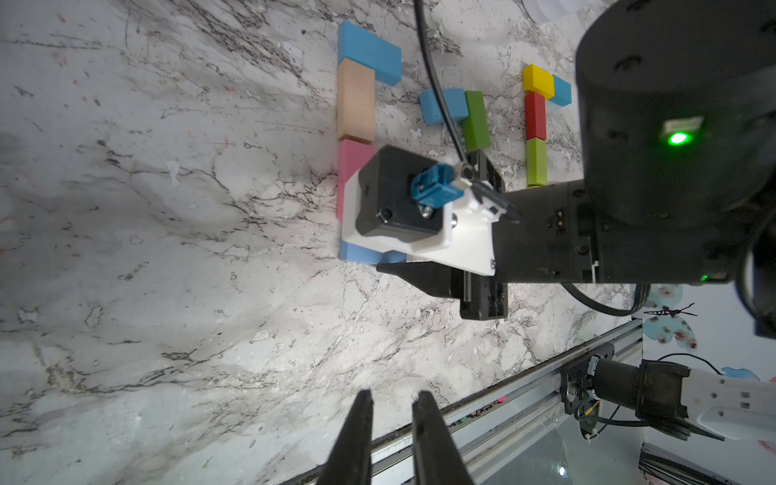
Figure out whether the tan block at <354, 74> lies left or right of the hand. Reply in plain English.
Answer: To reach the tan block at <354, 74>, the hand has to go left.
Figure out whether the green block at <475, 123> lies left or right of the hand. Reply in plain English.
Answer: To reach the green block at <475, 123>, the hand has to go right.
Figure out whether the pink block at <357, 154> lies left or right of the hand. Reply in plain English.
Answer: To reach the pink block at <357, 154>, the hand has to go left.
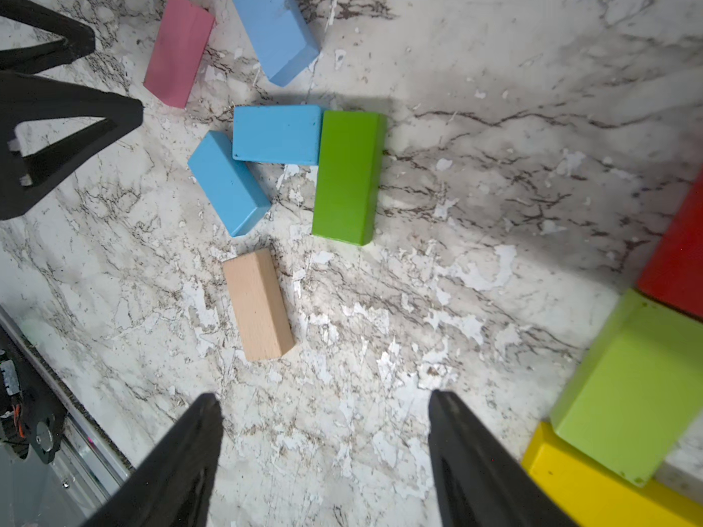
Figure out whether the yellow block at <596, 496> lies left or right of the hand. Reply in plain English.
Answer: To reach the yellow block at <596, 496>, the hand has to go right.
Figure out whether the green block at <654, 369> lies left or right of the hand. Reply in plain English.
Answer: To reach the green block at <654, 369>, the hand has to go right.
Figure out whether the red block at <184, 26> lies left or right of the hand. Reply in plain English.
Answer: To reach the red block at <184, 26>, the hand has to go left.
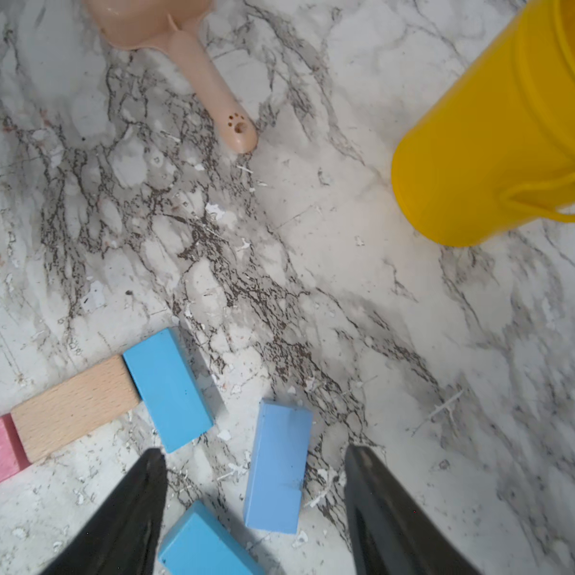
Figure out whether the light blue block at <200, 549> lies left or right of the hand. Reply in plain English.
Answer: To reach the light blue block at <200, 549>, the hand has to go left.
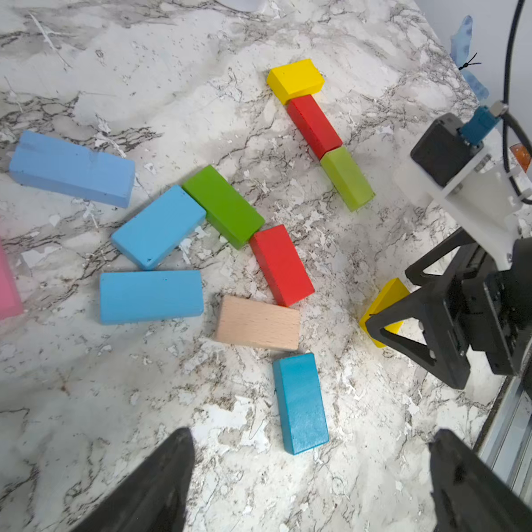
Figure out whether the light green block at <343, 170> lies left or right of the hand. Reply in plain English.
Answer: To reach the light green block at <343, 170>, the hand has to go right.
